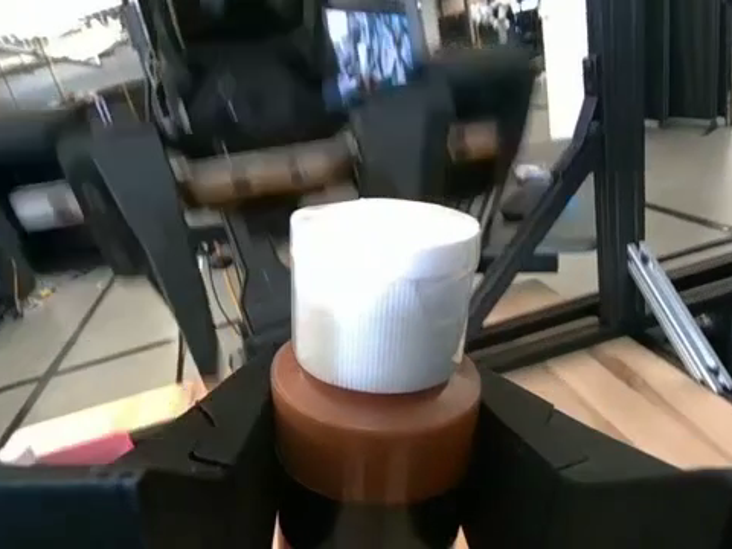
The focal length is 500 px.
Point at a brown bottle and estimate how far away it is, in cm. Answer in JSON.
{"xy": [375, 449], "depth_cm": 6.6}
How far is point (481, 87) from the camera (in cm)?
16.3
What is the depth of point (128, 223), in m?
0.136
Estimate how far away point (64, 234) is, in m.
0.170
